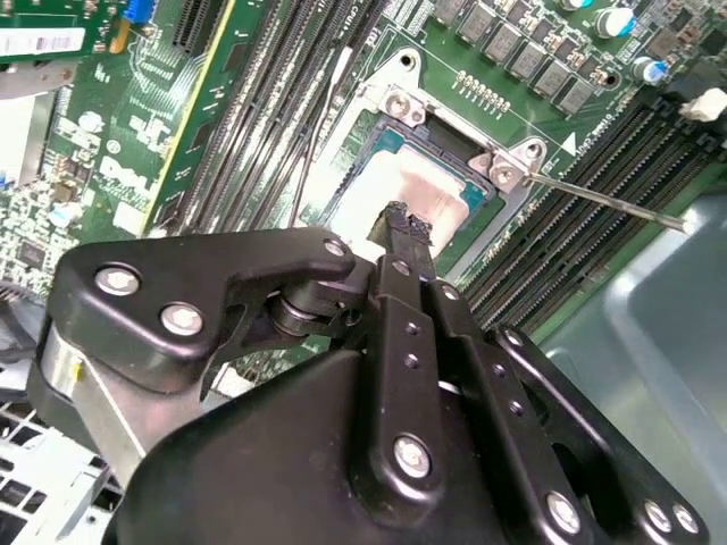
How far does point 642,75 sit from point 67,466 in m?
0.31

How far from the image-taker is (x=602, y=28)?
0.14 m

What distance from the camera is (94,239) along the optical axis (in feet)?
0.66

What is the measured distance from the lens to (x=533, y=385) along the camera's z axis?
0.11 meters

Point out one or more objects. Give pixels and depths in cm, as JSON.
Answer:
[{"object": "cpu", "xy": [393, 181], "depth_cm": 16.8}]

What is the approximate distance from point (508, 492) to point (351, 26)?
0.14 meters

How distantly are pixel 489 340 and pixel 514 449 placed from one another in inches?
1.85

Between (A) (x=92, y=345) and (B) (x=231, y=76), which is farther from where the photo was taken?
(B) (x=231, y=76)

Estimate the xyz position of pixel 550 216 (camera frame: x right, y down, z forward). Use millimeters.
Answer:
(72, -21, 172)

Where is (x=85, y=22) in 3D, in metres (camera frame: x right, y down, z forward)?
(-0.081, -0.073, 0.131)

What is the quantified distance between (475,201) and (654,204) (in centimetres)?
6.7

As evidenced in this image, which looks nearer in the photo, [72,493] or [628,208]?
[628,208]

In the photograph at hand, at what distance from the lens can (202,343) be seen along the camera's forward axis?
6.8 cm

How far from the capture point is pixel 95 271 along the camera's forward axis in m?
0.07

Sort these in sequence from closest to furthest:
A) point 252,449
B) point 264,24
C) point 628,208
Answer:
point 252,449, point 628,208, point 264,24

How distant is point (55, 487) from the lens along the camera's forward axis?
0.23 m

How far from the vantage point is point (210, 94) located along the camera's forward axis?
0.14 meters

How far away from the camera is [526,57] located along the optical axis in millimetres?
145
